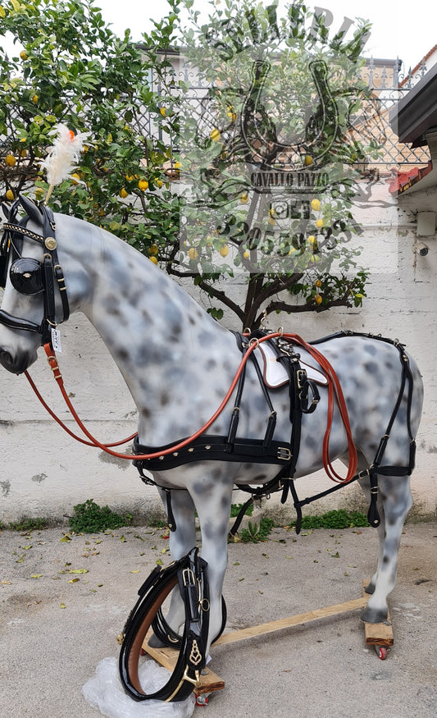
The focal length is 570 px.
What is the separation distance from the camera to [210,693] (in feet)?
8.52

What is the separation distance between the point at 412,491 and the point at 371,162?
3065mm

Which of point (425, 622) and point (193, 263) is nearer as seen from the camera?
point (425, 622)

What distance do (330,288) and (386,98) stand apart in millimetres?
2023

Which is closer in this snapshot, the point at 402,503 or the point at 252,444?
the point at 252,444

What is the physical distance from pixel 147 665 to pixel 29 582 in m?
1.54

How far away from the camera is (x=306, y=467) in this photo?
2719 mm

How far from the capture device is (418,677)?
272 cm

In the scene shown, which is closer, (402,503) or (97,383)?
(402,503)

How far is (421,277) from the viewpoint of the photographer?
5262 mm

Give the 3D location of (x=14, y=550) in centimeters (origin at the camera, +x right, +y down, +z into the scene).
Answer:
(-162, 152, 450)

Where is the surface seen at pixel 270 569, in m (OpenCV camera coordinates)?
(0.39, 1.55, 4.18)

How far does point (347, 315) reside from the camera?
5.23 meters

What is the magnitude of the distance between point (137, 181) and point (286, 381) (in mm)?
2258

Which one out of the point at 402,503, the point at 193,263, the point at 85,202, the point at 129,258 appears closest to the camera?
the point at 129,258

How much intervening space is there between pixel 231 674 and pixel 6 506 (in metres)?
3.00

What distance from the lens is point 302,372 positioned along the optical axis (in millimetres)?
2588

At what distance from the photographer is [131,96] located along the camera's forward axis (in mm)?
4434

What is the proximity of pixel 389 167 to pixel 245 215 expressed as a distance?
2090 mm

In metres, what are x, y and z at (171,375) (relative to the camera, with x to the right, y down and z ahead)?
(-0.19, 0.07, 2.34)

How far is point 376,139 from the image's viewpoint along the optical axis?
5.39m

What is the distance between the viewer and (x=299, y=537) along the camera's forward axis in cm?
488

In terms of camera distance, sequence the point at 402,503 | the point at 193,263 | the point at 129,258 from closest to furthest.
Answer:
the point at 129,258
the point at 402,503
the point at 193,263
